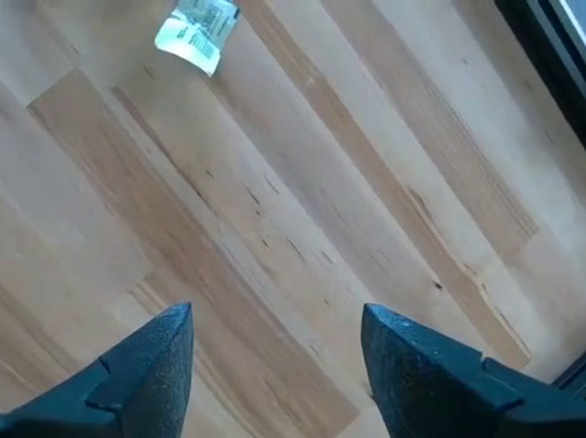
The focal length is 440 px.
- end effector centering move for the stray sachet at [199, 25]: 3.5 centimetres left and 8.6 centimetres up
- TCP to the stray sachet at [199, 25] along tool axis: 18.9 centimetres
